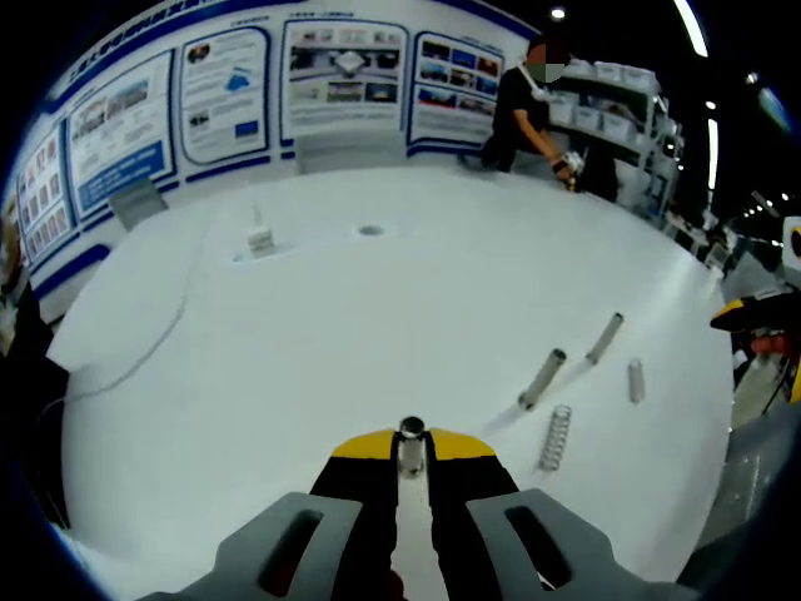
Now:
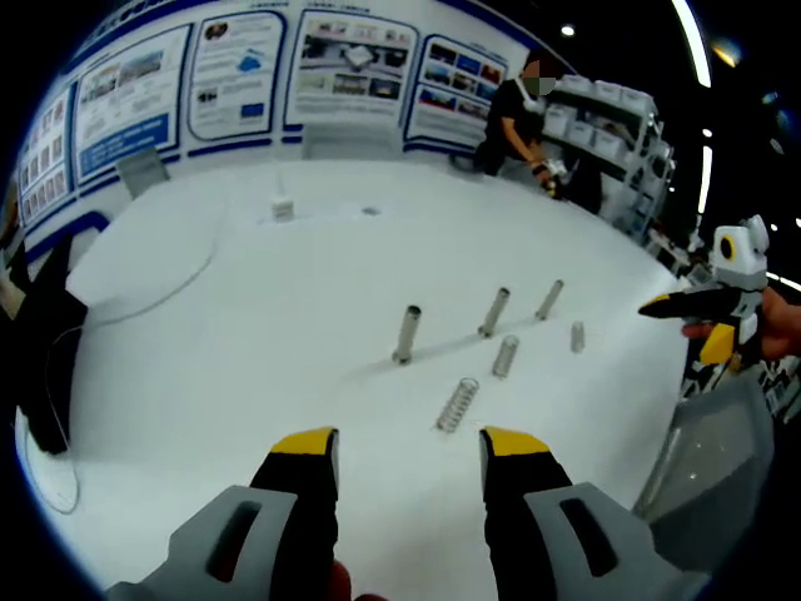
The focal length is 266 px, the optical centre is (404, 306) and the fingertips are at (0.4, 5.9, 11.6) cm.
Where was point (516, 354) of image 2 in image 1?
[570, 426]
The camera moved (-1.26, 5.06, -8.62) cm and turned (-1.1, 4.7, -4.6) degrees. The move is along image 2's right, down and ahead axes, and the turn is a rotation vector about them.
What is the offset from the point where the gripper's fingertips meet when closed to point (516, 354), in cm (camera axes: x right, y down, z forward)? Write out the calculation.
Match in image 1: (570, 426)
Lens distortion: too large to triangulate
Depth by eye ≈ 26.4 cm
Right of the camera ≈ 11.9 cm
Down from the camera ≈ 5.2 cm
From the fingertips = (right, down, depth) − fingertips = (11.9, 5.2, 26.4) − (0.4, 5.9, 11.6) = (11.5, -0.7, 14.8) cm
Between the fingers? no
